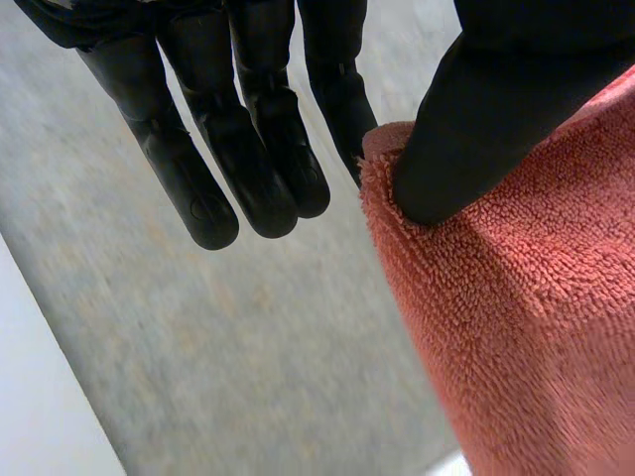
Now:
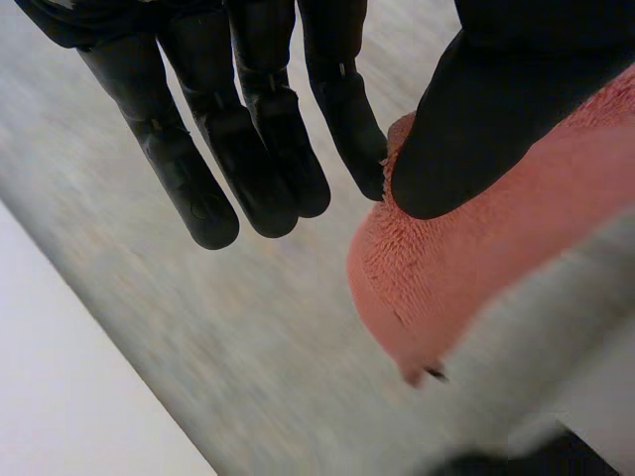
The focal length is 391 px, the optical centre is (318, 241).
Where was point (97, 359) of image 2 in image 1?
[47, 372]
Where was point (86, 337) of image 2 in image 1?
[40, 349]
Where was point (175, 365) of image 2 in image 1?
[120, 390]
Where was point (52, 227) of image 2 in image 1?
[28, 235]
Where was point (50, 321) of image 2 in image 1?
[8, 329]
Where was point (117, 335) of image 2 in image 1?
[70, 352]
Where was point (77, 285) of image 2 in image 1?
[41, 296]
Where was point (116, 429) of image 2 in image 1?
[53, 444]
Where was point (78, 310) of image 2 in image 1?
[38, 322]
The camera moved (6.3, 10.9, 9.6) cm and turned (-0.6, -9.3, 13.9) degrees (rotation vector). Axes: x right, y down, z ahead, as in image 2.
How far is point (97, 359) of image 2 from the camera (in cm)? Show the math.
Match in image 1: (47, 372)
Lens distortion: small
Corrected for the turn = (47, 372) rotated by (0.6, 9.3, -13.9) degrees = (166, 405)
Shift in x = 166 − 97 = 69 px
Pixels from centre = 166 − 318 = -152 px
Depth = (focal length × move right − pixels from centre × move ahead) / shift = (391 × 6.3 − (-152) × 9.6) / 69 = (2463.3 − (-1459.2)) / 69 = 3922.5 / 69 = 56.8 cm
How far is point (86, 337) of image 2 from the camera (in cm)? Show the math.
Match in image 1: (40, 349)
Lens distortion: small
Corrected for the turn = (40, 349) rotated by (0.6, 9.3, -13.9) degrees = (156, 386)
Shift in x = 156 − 86 = 70 px
Pixels from centre = 156 − 318 = -162 px
Depth = (focal length × move right − pixels from centre × move ahead) / shift = (391 × 6.3 − (-162) × 9.6) / 70 = (2463.3 − (-1555.2)) / 70 = 4018.5 / 70 = 57.4 cm
